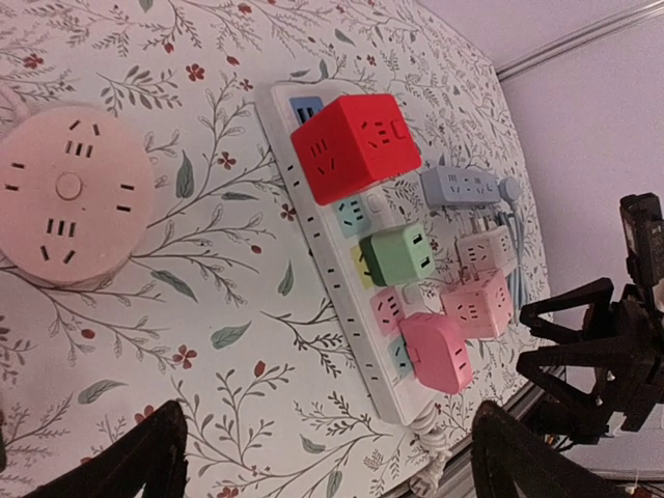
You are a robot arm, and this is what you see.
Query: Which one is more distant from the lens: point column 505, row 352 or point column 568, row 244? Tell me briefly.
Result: Point column 568, row 244, by depth.
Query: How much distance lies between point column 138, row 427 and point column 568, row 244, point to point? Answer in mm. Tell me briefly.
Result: Approximately 838 mm.
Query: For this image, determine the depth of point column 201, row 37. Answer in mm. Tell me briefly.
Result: Somewhere near 251 mm.
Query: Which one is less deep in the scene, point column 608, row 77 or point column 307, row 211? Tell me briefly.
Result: Point column 307, row 211, it seems.
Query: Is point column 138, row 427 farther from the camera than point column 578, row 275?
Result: no
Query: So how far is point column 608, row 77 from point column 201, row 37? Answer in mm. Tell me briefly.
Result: Straight line: 838 mm.
